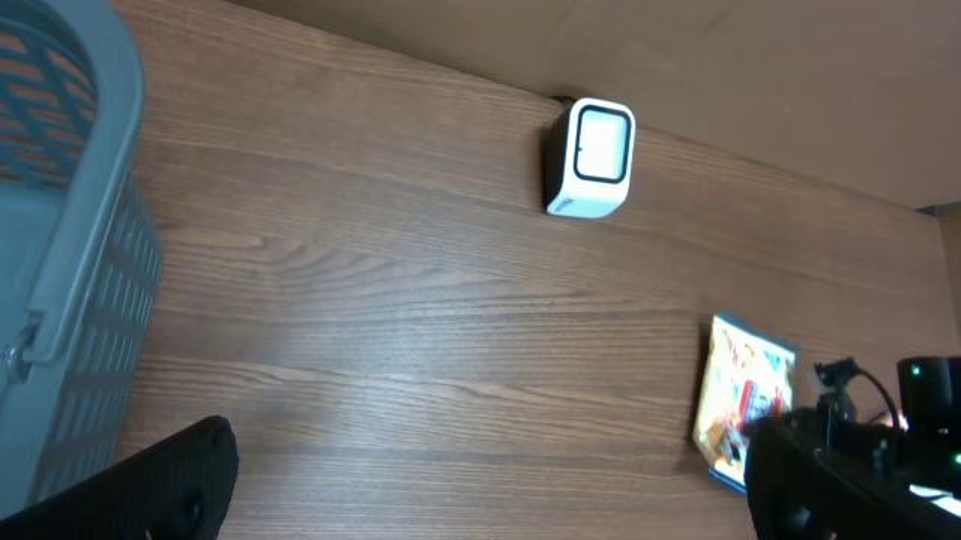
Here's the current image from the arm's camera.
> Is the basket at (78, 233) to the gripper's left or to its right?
The basket? left.
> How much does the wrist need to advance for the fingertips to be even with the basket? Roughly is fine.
Roughly 0.11 metres ahead of the tips.
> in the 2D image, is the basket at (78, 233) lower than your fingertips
No.
